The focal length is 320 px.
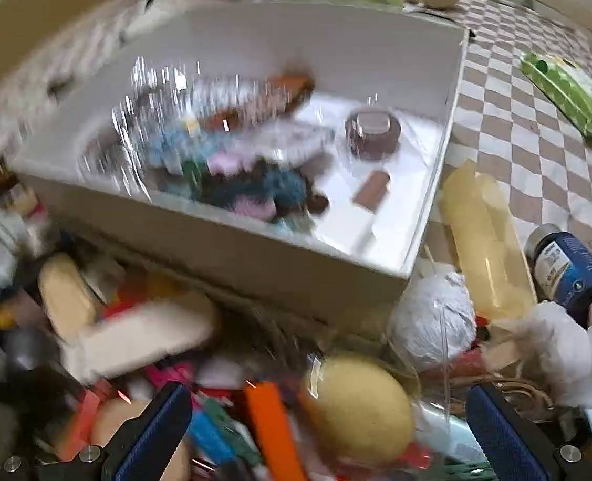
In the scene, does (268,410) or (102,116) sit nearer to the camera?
(268,410)

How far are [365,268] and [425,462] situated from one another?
11.3 centimetres

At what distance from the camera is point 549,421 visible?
119 mm

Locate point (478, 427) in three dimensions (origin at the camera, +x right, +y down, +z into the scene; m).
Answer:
(0.058, 0.058, 0.079)

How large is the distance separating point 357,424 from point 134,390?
150 mm

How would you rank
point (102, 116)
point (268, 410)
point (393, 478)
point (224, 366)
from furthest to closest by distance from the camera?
point (102, 116)
point (224, 366)
point (268, 410)
point (393, 478)

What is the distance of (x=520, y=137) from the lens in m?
0.280

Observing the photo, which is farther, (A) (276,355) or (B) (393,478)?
(A) (276,355)

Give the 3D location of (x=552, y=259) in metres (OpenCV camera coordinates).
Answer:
(0.170, 0.005, 0.168)

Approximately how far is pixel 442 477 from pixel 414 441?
0.086 ft

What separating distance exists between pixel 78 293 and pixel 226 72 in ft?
0.889

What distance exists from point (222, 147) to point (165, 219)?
0.133 metres

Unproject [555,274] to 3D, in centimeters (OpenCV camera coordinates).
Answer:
(16.8, 1.6, 16.2)

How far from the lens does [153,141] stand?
23.7cm

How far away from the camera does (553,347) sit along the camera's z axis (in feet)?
0.366

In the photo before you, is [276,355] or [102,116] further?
[102,116]

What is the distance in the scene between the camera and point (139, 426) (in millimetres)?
73

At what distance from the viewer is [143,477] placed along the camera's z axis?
6.2 cm

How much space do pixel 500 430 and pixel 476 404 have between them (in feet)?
0.056

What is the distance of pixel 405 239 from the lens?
21.4cm

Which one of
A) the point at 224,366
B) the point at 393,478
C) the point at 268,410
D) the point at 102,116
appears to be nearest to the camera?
the point at 393,478

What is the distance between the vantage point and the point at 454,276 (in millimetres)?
175

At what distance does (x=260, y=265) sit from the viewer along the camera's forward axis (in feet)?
0.403
